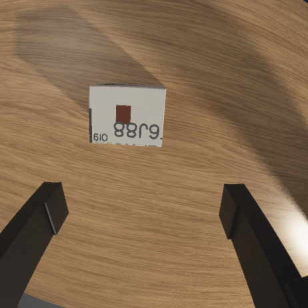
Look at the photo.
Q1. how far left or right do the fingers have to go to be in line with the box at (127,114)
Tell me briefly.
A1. Approximately 17 mm to the left.

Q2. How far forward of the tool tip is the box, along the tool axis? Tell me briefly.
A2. About 78 mm.

